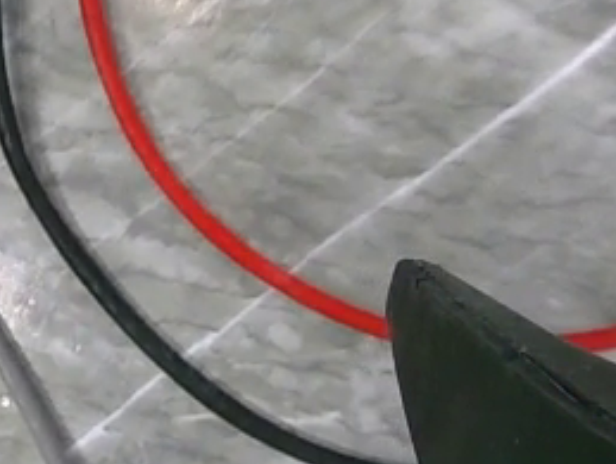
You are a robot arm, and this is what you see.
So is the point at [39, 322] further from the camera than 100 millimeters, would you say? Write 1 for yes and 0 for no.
1

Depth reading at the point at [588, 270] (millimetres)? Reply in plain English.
It's about 271 millimeters away.

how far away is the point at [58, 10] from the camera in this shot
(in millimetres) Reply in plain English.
I'd say 260 millimeters.

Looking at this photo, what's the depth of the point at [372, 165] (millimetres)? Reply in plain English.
Its depth is about 267 millimeters.

